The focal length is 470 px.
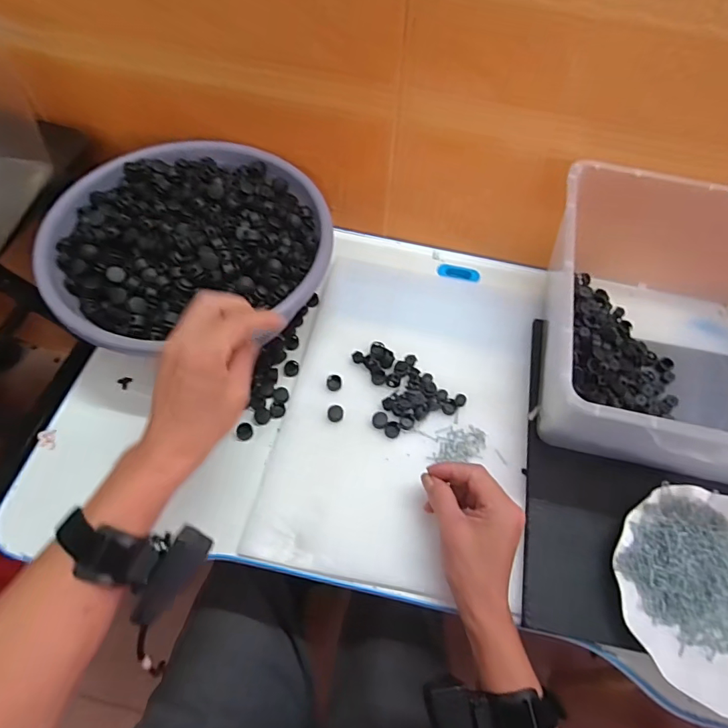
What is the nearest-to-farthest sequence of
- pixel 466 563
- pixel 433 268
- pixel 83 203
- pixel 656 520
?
pixel 466 563, pixel 656 520, pixel 83 203, pixel 433 268

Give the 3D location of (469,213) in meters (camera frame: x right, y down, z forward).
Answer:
(0.137, -0.192, 0.604)

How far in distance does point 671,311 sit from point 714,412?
14.2 centimetres

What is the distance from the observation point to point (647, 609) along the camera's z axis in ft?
1.31

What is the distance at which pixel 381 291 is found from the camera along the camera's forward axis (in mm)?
621

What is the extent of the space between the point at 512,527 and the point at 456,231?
1.296 feet

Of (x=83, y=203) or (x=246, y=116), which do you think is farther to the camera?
(x=246, y=116)

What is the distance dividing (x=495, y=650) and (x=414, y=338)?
35.0cm

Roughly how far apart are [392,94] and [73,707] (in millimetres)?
1186

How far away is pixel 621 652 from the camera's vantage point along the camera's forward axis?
0.41m

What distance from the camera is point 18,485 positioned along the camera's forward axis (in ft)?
1.59

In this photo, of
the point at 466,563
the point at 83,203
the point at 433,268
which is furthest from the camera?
the point at 433,268

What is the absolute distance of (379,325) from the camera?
0.60 m

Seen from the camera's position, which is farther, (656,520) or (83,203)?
(83,203)

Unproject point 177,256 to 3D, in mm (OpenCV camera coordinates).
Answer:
(-183, -106, 480)

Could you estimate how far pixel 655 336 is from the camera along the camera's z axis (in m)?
0.56

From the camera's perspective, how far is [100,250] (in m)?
0.50

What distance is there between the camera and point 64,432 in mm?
515

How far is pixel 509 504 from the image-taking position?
395 mm

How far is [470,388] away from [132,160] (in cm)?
45.9

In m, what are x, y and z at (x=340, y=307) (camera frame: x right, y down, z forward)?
(-0.027, -0.071, 0.599)

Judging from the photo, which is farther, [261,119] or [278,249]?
[261,119]

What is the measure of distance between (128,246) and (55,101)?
0.925ft
